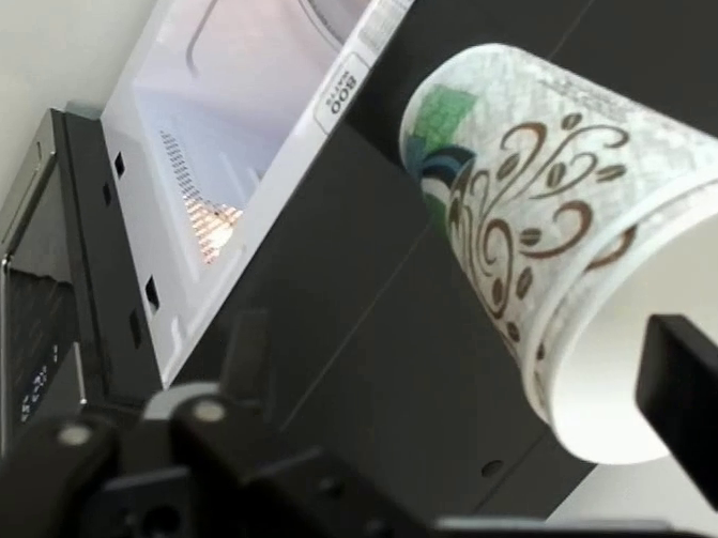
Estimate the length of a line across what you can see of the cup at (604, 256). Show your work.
Actual size ≈ 8.3 cm
Endpoints: (539, 414), (663, 116)
Size in pixels = sqrt((663 - 539)^2 + (414 - 116)^2) = 323 px
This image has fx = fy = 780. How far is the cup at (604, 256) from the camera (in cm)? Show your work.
Distance from the camera = focal length * actual size / size in pixels = 780 * 8.3 / 323 = 20.0 cm
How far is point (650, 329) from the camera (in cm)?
16.0
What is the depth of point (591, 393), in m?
0.195
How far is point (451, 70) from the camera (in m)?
0.266
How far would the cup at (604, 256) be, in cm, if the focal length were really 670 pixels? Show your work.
Distance from the camera = focal length * actual size / size in pixels = 670 * 8.3 / 323 = 17.2 cm
